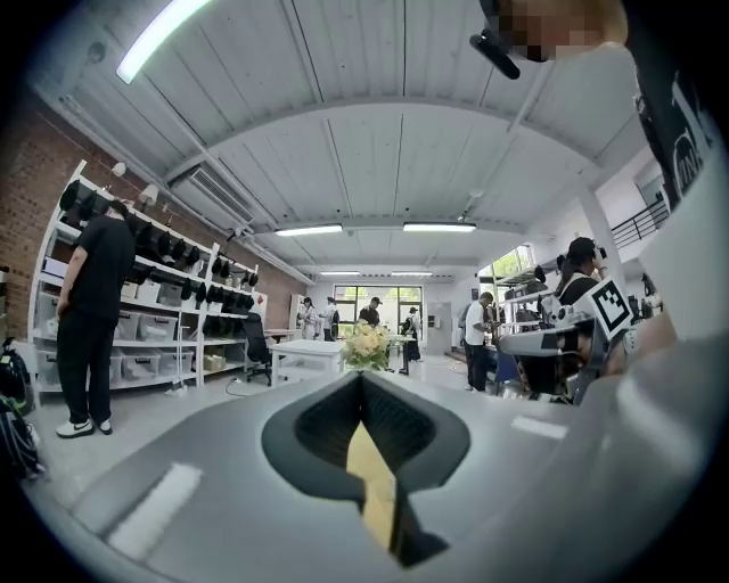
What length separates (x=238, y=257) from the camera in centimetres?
318.7

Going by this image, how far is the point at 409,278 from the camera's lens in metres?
5.18

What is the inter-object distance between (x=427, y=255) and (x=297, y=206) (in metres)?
3.57

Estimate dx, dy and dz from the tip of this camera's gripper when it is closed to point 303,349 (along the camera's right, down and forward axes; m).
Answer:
(-0.513, 0.500, 1.334)

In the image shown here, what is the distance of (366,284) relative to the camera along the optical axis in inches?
212.61

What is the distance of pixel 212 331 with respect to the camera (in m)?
2.02

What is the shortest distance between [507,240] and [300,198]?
4.52 m

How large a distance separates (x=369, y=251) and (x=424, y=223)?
7.025ft

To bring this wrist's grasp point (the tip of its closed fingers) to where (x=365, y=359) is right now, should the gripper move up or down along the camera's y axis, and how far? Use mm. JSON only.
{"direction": "down", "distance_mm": 159}

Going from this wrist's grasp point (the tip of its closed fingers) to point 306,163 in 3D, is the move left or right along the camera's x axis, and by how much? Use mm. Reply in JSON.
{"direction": "left", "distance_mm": 691}

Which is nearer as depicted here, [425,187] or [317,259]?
[425,187]

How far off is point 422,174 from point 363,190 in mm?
870

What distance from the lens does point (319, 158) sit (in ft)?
5.95

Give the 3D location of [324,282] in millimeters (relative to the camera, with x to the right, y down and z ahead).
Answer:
(-1162, -145, 5462)

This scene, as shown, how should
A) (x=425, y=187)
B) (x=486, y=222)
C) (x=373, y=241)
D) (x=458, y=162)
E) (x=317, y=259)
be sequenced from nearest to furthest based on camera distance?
(x=458, y=162) < (x=425, y=187) < (x=486, y=222) < (x=373, y=241) < (x=317, y=259)

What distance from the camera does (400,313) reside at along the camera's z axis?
5.19 m

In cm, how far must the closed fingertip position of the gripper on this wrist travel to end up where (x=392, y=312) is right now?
507.6

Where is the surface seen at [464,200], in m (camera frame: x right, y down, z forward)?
(1.693, -1.409, 2.361)

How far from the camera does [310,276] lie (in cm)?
557.7

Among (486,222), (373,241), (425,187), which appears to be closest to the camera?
(425,187)

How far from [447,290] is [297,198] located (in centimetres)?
491.1

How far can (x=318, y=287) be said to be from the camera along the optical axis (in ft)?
17.92

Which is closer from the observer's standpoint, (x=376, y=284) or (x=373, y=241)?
(x=373, y=241)

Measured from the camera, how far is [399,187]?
2266 mm

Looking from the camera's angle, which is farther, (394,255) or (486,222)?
(394,255)

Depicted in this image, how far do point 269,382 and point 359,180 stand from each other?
3.32 metres

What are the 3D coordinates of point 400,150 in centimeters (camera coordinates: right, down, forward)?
(47.4, -160.7, 167.0)
